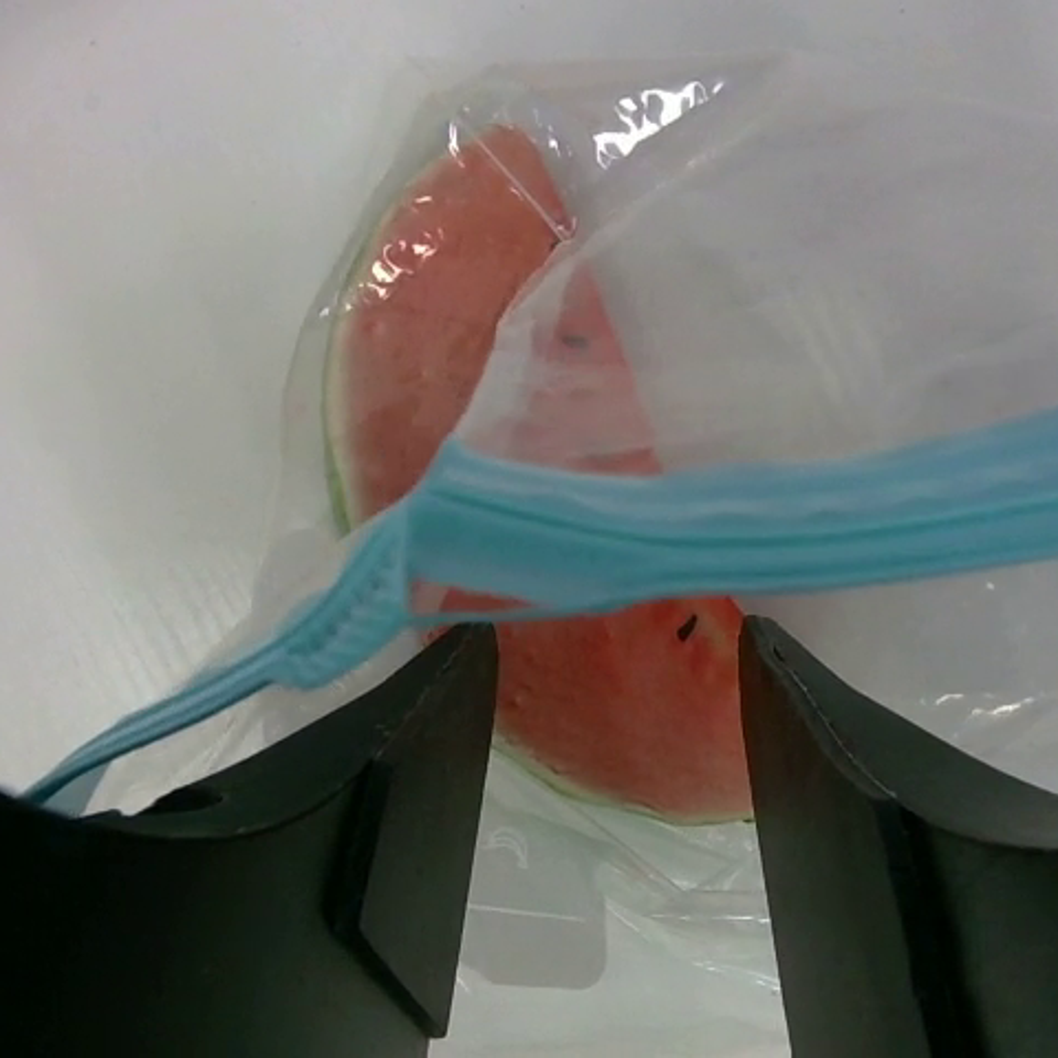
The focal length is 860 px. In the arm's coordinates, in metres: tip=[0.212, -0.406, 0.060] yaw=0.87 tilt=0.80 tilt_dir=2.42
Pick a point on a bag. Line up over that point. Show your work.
Bag: at (913, 380)
Going straight down, the gripper lands at: (613, 632)
Offset right in the picture ≈ 0.065 m
Offset up in the picture ≈ 0.048 m
Picture right, in the arm's axes = (cos(yaw), sin(yaw)) = (cos(0.87), sin(0.87)) = (0.645, 0.764)
Picture up, in the arm's axes = (-sin(yaw), cos(yaw)) = (-0.764, 0.645)
Move = offset right × picture right + offset up × picture up = 0.065 × (0.645, 0.764) + 0.048 × (-0.764, 0.645) = (0.005, 0.081) m
Goal = tip + move = (0.212, -0.406) + (0.005, 0.081) = (0.217, -0.325) m
Distance to move = √(0.005² + 0.081²) = 0.081 m
Lined up before the move (within 0.02 m)? 0.081 ≥ 0.02, so no
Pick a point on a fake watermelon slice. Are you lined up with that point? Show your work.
Fake watermelon slice: at (620, 704)
Going straight down, the gripper lands at: (613, 632)
Offset right in the picture ≈ 0.002 m
Offset up in the picture ≈ -0.013 m
Picture right, in the arm's axes = (cos(yaw), sin(yaw)) = (cos(0.87), sin(0.87)) = (0.645, 0.764)
Picture up, in the arm's axes = (-sin(yaw), cos(yaw)) = (-0.764, 0.645)
Move = offset right × picture right + offset up × picture up = 0.002 × (0.645, 0.764) + (-0.013) × (-0.764, 0.645) = (0.011, -0.007) m
Goal = tip + move = (0.212, -0.406) + (0.011, -0.007) = (0.223, -0.413) m
Distance to move = √(0.011² + (-0.007)²) = 0.013 m
Lined up (within 0.02 m)? 0.013 < 0.02, so yes
